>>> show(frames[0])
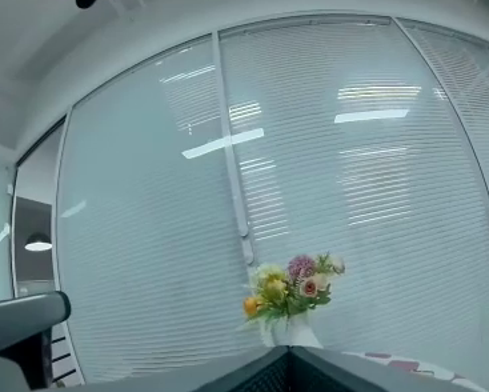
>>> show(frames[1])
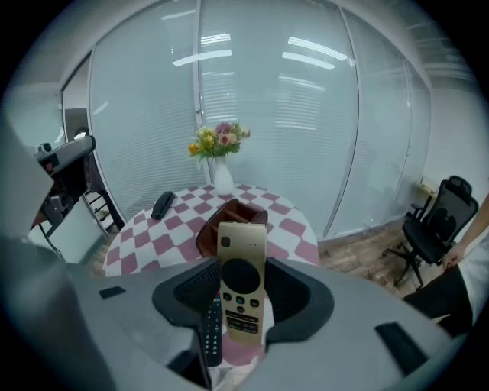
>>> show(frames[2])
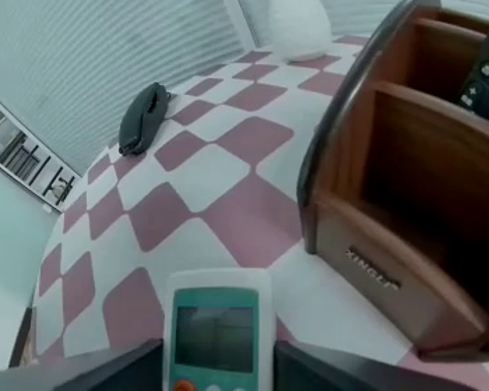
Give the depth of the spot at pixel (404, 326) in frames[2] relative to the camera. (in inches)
3.2

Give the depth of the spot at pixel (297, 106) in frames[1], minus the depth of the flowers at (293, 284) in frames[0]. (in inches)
4.2

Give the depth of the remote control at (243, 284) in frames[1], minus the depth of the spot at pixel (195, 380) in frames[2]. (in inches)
1.2

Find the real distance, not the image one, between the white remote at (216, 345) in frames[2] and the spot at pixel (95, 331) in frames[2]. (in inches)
6.0

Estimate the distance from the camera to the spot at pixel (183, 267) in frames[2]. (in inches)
6.1

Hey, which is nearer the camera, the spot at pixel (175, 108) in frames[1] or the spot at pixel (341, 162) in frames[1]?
spot at pixel (175, 108) in frames[1]

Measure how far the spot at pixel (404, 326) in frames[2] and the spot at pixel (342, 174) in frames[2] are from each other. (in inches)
3.2

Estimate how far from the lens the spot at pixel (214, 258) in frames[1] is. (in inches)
3.9

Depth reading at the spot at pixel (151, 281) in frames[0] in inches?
29.4

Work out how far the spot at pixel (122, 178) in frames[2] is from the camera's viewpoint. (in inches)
11.7

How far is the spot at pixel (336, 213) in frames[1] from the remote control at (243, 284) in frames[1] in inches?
46.6

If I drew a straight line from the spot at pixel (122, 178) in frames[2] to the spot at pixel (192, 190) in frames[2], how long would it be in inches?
6.3

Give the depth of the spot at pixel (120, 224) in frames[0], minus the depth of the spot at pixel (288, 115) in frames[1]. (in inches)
11.8

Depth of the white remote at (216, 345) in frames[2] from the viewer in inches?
2.8

